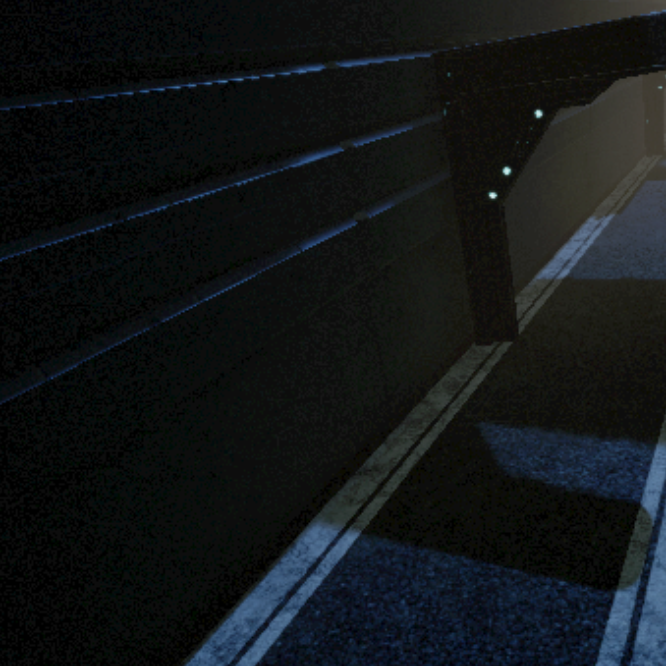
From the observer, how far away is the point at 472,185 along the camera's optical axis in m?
9.75

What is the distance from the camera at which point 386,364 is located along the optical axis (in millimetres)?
9095

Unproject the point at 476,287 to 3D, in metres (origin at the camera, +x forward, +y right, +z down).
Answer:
(10.49, 2.48, -0.79)

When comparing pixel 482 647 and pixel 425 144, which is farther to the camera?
pixel 425 144

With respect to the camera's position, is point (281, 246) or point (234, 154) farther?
point (281, 246)

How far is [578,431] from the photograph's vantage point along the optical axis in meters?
7.91

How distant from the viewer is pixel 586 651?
513 centimetres

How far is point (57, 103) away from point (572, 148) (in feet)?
47.4

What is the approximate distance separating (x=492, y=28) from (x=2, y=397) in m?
10.1

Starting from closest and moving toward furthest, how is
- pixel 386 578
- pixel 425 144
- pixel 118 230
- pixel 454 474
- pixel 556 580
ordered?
pixel 118 230 < pixel 556 580 < pixel 386 578 < pixel 454 474 < pixel 425 144

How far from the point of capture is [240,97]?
6.30m

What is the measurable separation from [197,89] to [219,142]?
50 centimetres

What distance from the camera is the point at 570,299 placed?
1193cm

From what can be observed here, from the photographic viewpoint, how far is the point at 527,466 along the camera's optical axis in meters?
7.53

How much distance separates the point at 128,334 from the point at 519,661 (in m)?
4.24

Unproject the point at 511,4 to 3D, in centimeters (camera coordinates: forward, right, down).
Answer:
(1168, 354, -652)

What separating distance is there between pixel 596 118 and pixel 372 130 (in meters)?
11.8

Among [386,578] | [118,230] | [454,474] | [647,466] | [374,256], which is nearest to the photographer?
[118,230]

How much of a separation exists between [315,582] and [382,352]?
332 centimetres

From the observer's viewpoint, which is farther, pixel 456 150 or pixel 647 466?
pixel 456 150

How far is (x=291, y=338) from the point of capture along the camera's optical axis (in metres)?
7.45

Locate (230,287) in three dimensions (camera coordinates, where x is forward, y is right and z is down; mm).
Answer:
(6371, -950, -460)

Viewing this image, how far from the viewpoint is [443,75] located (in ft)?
30.6
